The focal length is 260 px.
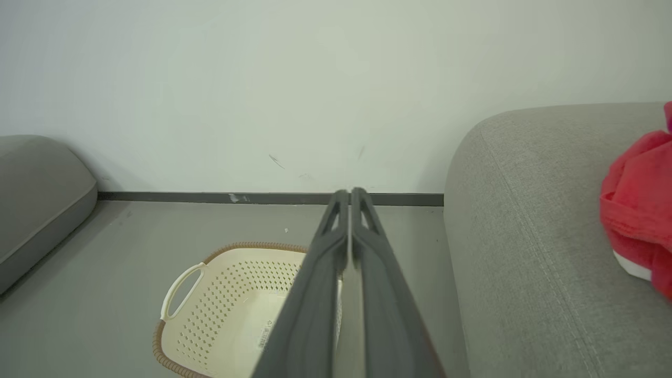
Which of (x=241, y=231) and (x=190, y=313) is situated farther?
(x=241, y=231)

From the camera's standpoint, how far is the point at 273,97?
24.54 inches

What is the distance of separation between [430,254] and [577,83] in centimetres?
45.1

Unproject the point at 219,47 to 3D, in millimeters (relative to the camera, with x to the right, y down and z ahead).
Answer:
(-261, -313, 572)

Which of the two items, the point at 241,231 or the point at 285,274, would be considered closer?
the point at 285,274

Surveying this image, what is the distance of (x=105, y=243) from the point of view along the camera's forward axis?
83.0cm

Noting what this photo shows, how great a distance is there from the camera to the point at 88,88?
0.721 meters

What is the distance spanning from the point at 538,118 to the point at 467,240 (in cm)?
20.5

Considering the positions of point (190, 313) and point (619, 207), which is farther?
point (190, 313)

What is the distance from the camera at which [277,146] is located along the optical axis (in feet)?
2.346

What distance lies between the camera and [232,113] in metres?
0.677

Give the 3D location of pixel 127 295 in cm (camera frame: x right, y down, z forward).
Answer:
(-54.8, 28.4, 66.1)

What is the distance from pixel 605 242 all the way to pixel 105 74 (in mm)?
1034

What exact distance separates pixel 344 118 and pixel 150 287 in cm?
66.9

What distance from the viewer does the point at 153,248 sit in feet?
2.570

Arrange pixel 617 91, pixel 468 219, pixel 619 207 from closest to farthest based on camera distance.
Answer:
1. pixel 619 207
2. pixel 468 219
3. pixel 617 91

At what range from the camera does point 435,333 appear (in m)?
0.487

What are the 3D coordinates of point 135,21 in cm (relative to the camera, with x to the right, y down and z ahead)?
(-46.0, -38.0, 57.0)

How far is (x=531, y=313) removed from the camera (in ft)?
0.715

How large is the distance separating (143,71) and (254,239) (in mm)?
528

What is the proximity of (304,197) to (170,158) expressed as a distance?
0.458 meters

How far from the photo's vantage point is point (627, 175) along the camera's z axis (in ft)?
0.605

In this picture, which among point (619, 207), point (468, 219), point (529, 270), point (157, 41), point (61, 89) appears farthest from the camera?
point (61, 89)
